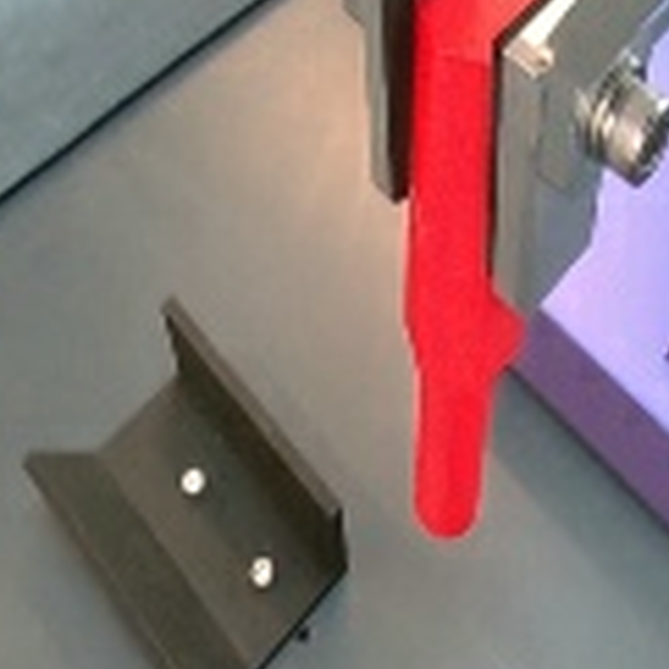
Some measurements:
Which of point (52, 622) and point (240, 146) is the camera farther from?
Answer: Point (240, 146)
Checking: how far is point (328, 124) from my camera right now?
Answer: 53.6 cm
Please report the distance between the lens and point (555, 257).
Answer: 14.0 cm
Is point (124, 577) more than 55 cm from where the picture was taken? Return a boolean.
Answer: False
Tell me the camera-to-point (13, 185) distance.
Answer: 52.7 cm
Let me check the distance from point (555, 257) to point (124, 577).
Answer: 27.9 cm
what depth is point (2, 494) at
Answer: 43.5 cm
